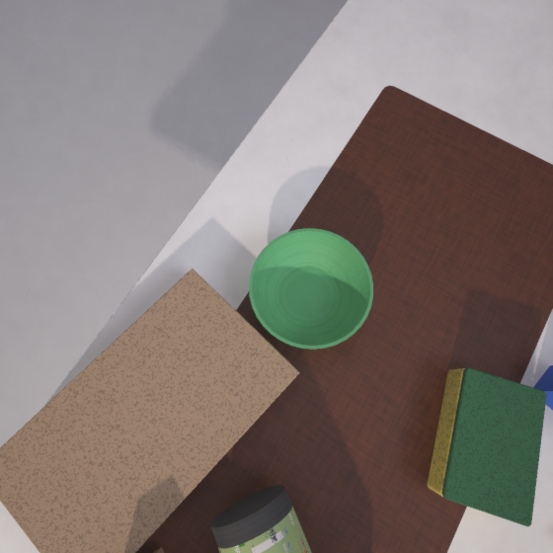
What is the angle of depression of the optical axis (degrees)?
74

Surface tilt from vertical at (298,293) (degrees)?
90

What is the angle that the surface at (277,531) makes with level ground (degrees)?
33

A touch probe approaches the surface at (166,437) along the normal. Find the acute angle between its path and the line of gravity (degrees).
0

